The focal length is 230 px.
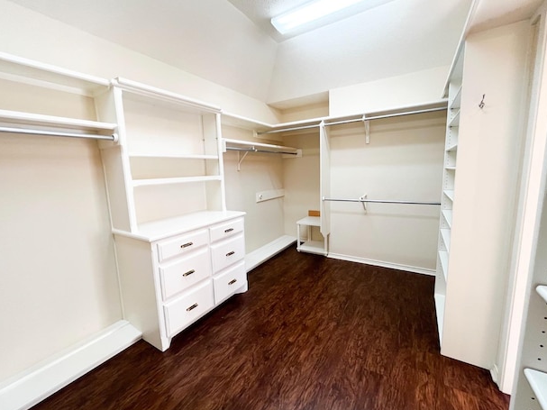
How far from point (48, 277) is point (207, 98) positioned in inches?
84.2

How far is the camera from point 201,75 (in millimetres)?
2487

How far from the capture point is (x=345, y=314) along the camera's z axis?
2145mm

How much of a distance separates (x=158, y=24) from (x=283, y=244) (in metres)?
3.07

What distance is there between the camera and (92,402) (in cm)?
138

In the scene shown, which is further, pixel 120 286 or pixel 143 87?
pixel 120 286

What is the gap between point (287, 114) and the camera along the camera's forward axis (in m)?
3.95

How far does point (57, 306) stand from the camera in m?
1.62

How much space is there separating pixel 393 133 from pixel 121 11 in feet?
9.46

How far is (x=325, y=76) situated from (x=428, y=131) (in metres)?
1.39

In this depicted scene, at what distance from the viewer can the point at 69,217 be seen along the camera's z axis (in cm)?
165

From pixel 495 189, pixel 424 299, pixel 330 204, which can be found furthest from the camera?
pixel 330 204

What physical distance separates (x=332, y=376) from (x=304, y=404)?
0.90 feet

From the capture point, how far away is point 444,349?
165cm

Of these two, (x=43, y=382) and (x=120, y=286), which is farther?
(x=120, y=286)

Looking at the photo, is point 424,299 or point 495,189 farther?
point 424,299

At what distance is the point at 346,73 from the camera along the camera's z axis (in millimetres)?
2843

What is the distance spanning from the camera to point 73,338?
1.71 meters

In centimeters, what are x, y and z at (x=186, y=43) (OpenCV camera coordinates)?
(-80, -150, 214)

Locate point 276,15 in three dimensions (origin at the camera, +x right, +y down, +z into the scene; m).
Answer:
(0.03, -1.86, 2.26)

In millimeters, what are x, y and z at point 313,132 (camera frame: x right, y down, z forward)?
(618, -1140, 3619)

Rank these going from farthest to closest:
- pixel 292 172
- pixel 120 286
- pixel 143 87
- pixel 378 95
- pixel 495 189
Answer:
1. pixel 292 172
2. pixel 378 95
3. pixel 120 286
4. pixel 143 87
5. pixel 495 189

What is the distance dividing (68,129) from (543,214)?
2.43m
